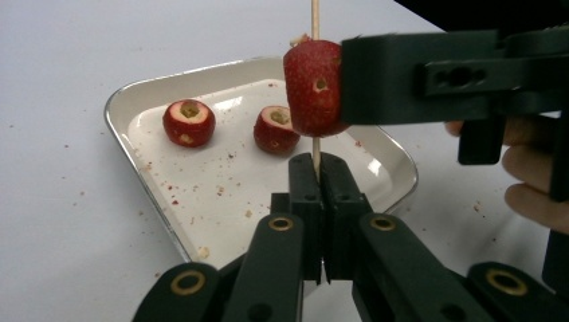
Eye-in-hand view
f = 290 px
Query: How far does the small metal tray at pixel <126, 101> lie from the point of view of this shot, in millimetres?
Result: 172 mm
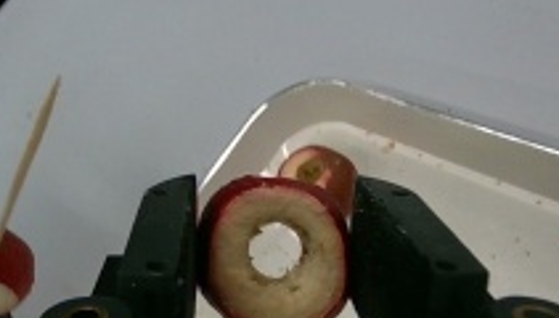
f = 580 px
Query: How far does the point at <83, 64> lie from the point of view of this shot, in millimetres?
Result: 355 mm
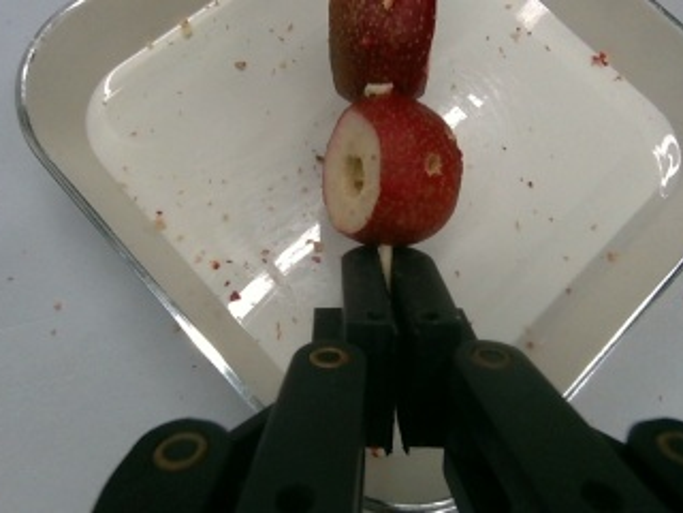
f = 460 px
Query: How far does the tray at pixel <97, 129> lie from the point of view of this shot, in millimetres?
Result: 124 mm
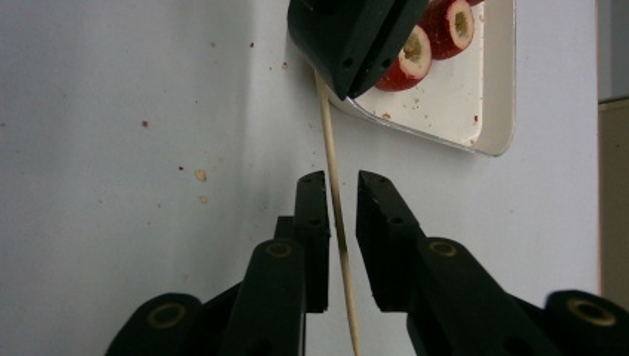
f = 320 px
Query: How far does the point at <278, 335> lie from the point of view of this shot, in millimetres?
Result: 46 mm
